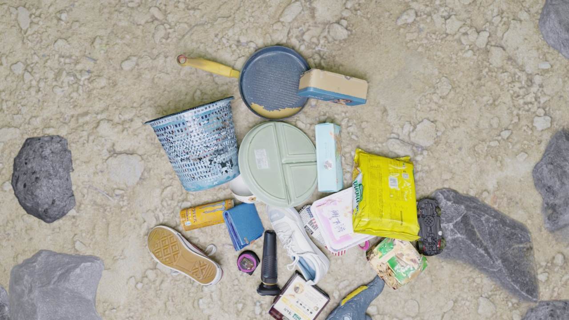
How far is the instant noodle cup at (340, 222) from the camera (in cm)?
103.6
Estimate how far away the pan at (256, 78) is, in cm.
106.7
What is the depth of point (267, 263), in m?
1.041
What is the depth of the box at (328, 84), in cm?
103.1
